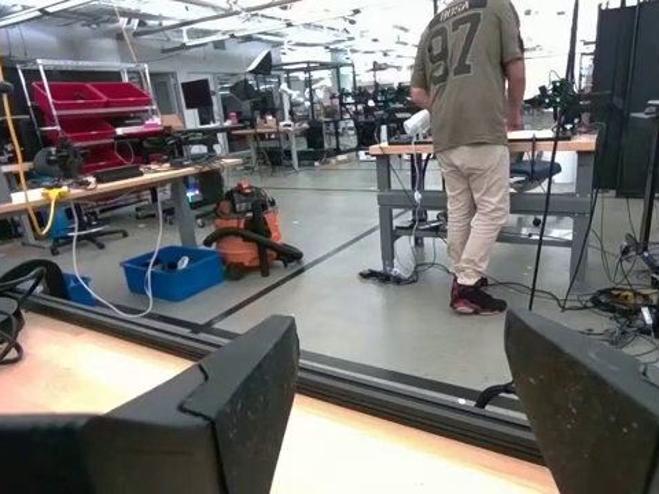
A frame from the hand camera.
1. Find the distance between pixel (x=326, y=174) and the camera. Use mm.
5776 mm.
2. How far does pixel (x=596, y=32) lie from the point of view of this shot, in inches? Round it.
100 in.
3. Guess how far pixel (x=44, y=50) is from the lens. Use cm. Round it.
455 cm.
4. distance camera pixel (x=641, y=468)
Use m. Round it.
0.06 m.
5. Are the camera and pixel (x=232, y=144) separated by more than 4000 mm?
Yes.
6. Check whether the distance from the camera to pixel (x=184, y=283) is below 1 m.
No.
